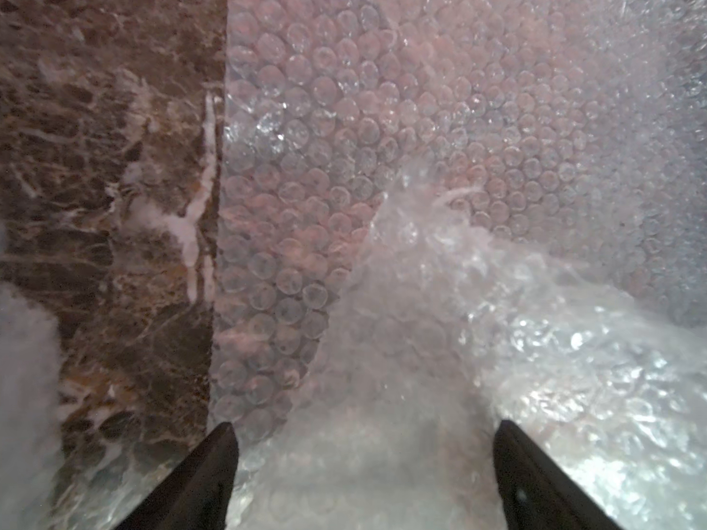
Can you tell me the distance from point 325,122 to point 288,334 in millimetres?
77

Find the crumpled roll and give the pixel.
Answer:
(435, 323)

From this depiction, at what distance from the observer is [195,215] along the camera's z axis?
0.115 meters

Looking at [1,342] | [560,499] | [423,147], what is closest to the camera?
[560,499]

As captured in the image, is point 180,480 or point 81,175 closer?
point 180,480

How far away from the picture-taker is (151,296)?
0.111 metres

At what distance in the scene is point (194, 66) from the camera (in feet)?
0.377

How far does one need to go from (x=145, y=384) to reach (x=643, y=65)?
0.943ft

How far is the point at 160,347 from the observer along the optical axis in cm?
11.1

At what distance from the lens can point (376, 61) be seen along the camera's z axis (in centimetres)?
13.0

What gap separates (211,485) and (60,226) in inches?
3.41

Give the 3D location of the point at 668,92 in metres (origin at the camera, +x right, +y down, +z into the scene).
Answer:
(0.190, -0.098, 0.185)

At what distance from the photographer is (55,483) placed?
0.102 meters

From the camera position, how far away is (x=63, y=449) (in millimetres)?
103

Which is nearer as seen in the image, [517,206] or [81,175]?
[81,175]

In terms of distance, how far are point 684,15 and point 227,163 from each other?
290mm

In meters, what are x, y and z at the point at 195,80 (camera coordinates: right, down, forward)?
(-0.056, -0.062, 0.115)

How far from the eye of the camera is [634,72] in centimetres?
17.6
